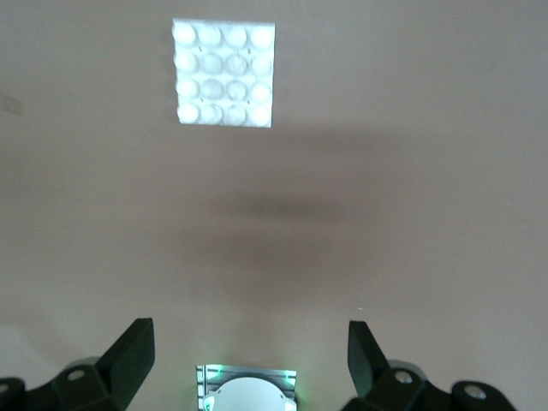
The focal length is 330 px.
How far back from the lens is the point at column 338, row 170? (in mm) 483 millimetres
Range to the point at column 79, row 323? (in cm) 61.8 centimetres
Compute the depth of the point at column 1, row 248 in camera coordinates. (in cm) 55.9 centimetres
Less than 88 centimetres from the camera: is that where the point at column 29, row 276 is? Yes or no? yes
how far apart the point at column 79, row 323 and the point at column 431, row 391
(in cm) 68.3 centimetres
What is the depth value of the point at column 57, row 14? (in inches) 16.4 inches
